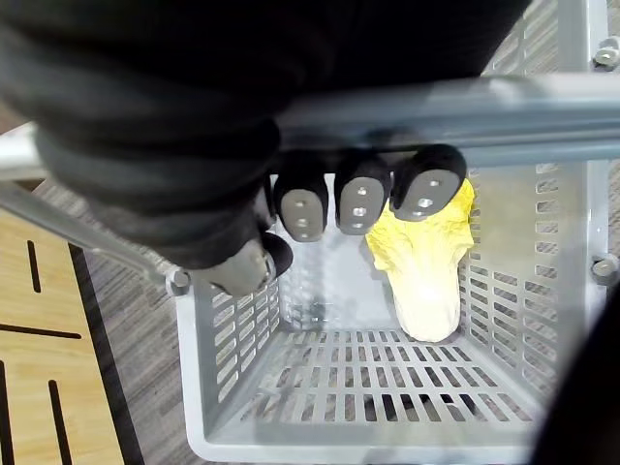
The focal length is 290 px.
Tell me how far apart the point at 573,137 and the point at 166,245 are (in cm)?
11.3

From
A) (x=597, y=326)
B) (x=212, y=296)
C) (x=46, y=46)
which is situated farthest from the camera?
(x=212, y=296)

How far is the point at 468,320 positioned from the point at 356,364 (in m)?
0.127

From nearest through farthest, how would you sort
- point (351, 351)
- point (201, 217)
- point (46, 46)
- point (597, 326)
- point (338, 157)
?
1. point (46, 46)
2. point (201, 217)
3. point (338, 157)
4. point (597, 326)
5. point (351, 351)

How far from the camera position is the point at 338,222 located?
0.102m

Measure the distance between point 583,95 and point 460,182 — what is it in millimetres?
33

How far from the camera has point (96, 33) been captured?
0.035 m

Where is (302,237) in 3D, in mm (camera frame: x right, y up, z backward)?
(0, 2, -105)

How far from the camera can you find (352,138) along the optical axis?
0.257 ft

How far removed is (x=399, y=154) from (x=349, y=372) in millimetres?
225

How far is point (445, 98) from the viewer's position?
0.072m

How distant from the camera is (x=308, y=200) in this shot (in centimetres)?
8.7

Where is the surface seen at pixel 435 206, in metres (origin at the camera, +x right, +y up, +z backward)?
(0.042, 0.012, -0.093)

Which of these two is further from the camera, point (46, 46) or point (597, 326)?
point (597, 326)

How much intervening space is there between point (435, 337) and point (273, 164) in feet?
0.918

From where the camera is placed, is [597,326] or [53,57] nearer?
[53,57]

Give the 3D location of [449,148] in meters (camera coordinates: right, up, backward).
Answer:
(0.041, 0.026, -0.082)

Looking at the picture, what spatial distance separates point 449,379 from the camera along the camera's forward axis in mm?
243

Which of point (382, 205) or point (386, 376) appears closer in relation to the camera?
point (382, 205)

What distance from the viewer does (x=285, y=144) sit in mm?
80

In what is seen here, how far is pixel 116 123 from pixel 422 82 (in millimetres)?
66

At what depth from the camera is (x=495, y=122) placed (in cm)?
7.4

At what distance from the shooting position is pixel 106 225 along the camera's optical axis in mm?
60
